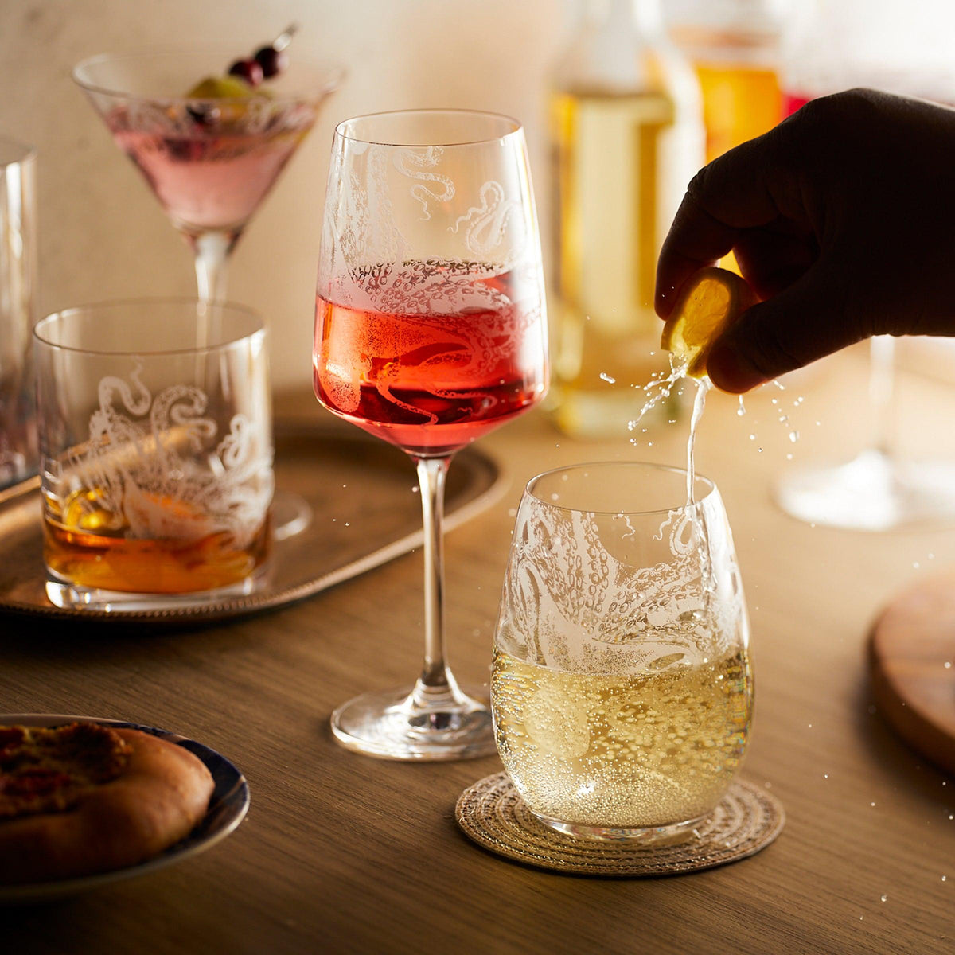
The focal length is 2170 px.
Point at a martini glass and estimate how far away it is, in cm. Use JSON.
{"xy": [204, 140], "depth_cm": 97.9}
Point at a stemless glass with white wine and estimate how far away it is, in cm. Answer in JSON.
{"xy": [622, 654], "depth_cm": 68.5}
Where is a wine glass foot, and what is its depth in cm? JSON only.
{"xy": [414, 726], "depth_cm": 79.7}
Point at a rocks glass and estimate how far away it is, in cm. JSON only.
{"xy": [153, 452], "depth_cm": 85.5}
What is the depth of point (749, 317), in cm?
71.1
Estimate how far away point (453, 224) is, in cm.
74.3
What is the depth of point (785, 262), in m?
0.78
